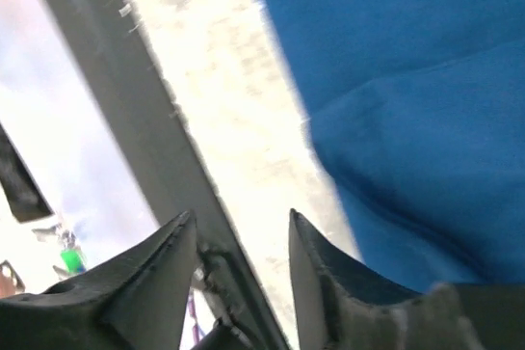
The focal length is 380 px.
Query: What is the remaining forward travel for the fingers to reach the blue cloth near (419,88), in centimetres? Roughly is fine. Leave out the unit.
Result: 4
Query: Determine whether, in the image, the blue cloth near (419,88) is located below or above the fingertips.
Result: Above
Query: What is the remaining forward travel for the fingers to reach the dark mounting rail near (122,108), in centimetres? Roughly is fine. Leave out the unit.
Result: 17
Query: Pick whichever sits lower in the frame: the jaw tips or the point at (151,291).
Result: The point at (151,291)
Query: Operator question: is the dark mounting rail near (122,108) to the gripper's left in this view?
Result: Yes
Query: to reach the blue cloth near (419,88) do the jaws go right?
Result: Yes
